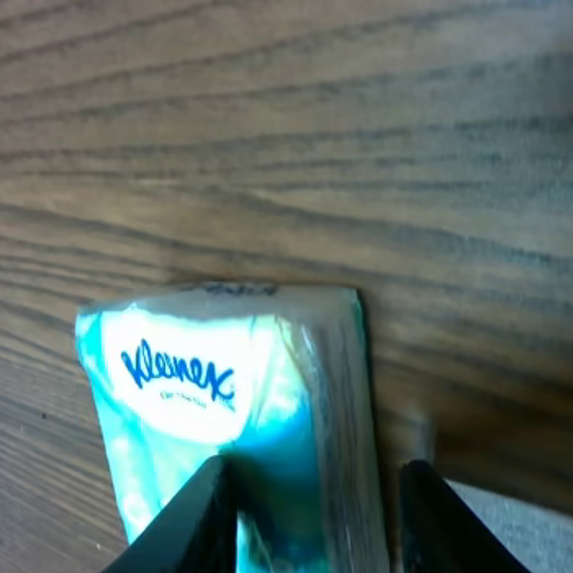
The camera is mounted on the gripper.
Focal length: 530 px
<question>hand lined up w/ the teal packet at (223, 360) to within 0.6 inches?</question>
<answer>No.</answer>
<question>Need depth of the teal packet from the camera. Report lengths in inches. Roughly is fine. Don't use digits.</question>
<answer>Three inches.</answer>
